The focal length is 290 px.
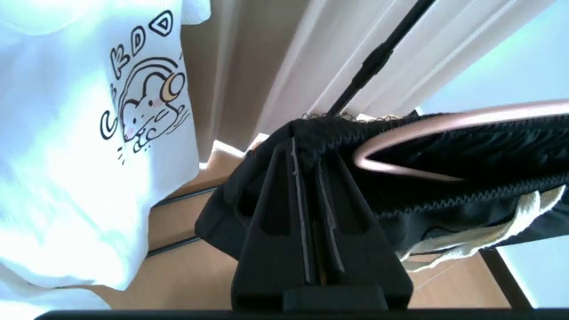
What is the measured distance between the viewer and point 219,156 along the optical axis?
1.22 meters

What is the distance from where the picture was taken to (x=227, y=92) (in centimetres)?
89.1

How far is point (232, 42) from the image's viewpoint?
70.4 cm

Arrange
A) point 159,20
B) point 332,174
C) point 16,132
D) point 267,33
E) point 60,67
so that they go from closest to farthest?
point 332,174
point 16,132
point 60,67
point 159,20
point 267,33

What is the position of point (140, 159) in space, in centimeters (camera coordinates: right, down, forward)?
(-25.0, -0.1, 50.9)

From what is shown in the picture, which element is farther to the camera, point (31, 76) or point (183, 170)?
point (183, 170)

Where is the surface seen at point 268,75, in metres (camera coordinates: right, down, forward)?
(-0.039, -0.230, 0.783)

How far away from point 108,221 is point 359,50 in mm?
744

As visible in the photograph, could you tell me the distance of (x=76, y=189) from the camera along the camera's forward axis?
0.27 meters

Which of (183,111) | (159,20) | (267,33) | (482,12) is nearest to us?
(159,20)

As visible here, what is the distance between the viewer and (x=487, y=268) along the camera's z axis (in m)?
1.39

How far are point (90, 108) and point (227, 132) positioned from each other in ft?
2.80

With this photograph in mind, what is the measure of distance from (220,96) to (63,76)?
630 millimetres

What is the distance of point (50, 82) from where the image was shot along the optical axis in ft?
0.66

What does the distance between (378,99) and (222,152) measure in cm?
75.2

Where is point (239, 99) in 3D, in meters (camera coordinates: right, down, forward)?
(-0.135, -0.191, 0.908)

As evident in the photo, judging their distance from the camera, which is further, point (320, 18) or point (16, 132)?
point (320, 18)

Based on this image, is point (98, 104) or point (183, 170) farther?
point (183, 170)

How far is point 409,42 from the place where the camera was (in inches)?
35.77

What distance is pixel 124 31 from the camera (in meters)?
0.30

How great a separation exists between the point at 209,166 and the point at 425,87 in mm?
1064

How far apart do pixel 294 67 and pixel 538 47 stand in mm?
903

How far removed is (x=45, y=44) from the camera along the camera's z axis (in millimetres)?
186
